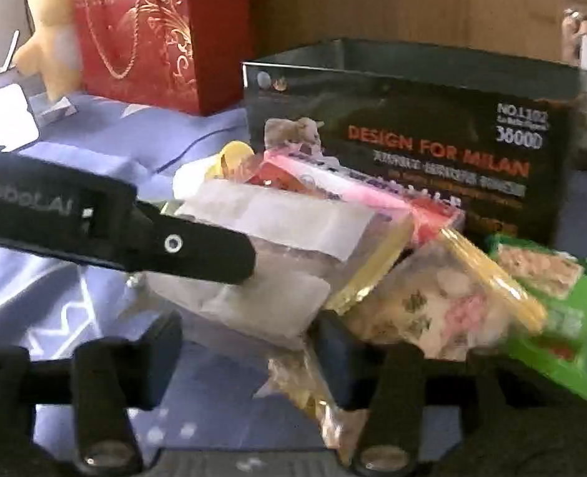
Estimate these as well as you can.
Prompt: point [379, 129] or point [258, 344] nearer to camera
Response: point [258, 344]

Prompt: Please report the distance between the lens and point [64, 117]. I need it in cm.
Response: 47.2 centimeters

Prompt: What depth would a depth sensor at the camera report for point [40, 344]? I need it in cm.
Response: 19.1 centimeters

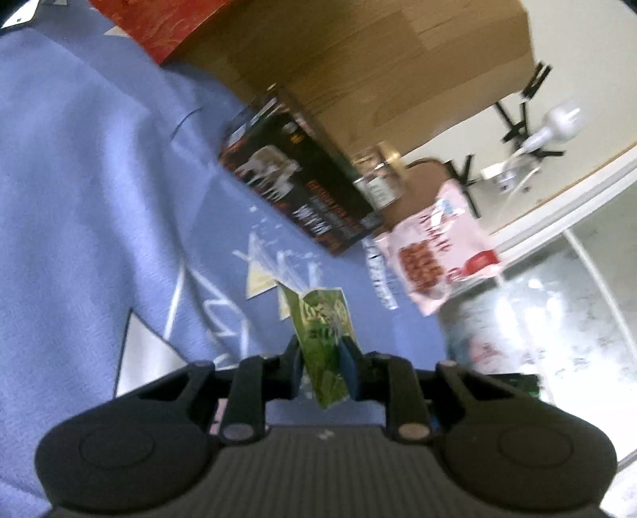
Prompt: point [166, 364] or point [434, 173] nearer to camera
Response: point [166, 364]

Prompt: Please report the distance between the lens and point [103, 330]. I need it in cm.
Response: 10.3 centimeters

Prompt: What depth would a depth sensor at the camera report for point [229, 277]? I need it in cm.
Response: 19.5 centimeters

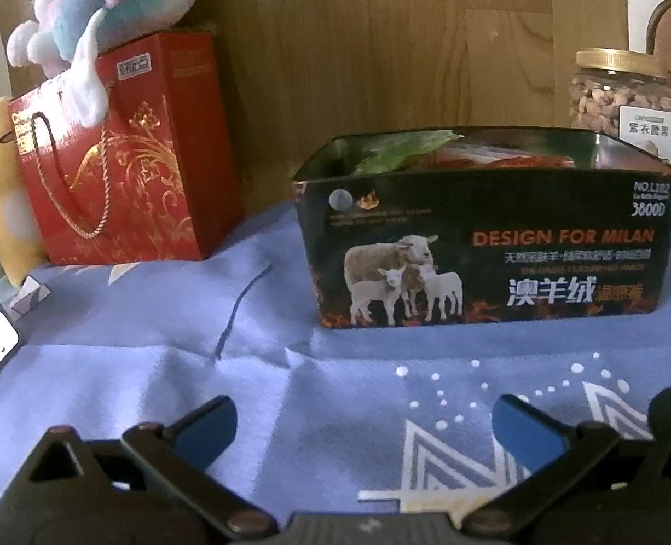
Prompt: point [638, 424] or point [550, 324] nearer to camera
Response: point [638, 424]

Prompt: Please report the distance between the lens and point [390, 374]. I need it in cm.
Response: 17.7 centimeters

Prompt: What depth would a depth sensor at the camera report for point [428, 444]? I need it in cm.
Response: 14.3 centimeters

